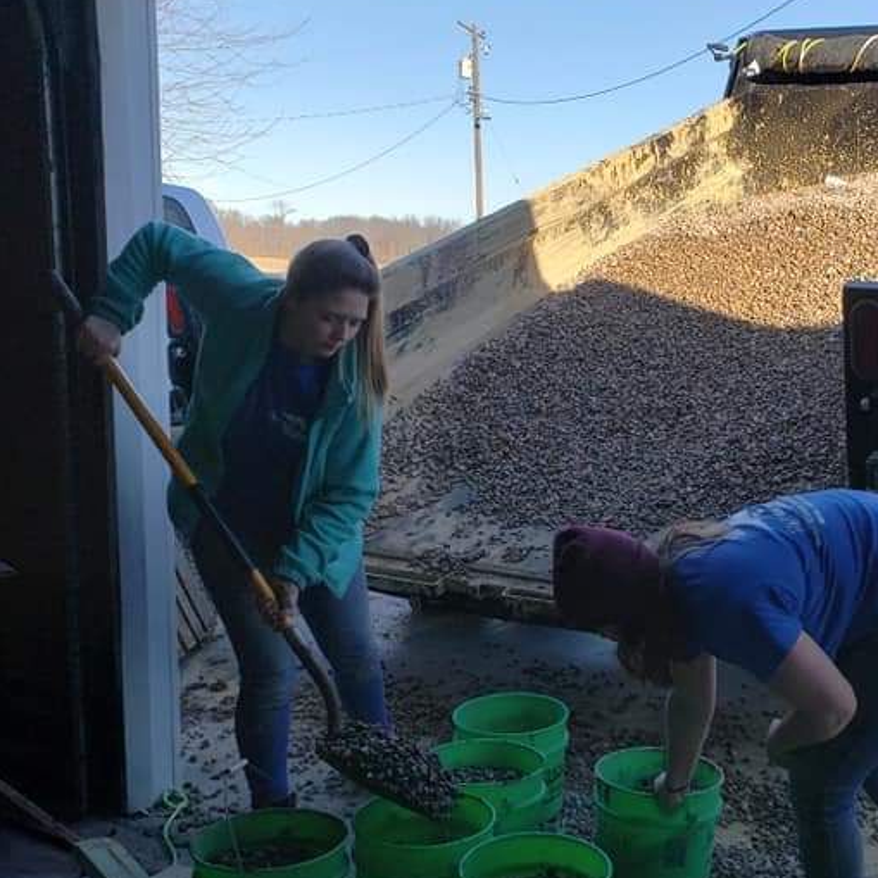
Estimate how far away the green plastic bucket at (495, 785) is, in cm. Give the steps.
Edge pixels: (440, 761), (543, 761)
Real size ≈ 28.5 cm
Size in pixels = 543 − 440 = 103 px
Focal length ≈ 1270 px
Depth = focal length × real size / size in pixels = 1270 × 28.5 / 103 = 351.4 cm
